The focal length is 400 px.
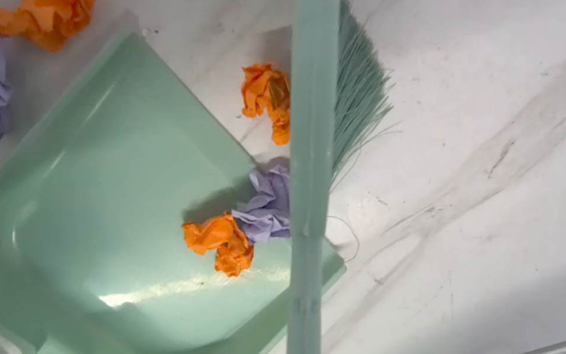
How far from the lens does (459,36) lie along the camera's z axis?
18.7cm

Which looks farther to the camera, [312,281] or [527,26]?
[527,26]

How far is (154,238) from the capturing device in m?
0.202

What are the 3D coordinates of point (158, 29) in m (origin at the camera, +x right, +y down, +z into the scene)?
(-0.052, -0.056, 0.177)

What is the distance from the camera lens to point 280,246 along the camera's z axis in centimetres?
20.8

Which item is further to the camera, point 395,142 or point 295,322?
point 395,142

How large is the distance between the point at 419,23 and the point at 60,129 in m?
0.166

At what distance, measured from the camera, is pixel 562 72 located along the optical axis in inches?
7.68

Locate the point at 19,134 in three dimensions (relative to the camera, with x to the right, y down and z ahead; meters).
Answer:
(-0.118, -0.016, 0.185)

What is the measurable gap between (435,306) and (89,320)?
7.67 inches

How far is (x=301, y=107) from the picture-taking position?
0.094 m

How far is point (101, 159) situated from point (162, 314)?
0.083 m

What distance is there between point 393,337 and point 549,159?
0.127 metres

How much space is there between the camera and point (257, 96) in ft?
0.603

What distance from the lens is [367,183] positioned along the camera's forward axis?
0.666 ft

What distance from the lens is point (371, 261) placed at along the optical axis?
21.6 cm

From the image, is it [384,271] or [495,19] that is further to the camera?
[384,271]

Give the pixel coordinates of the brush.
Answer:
(312,132)
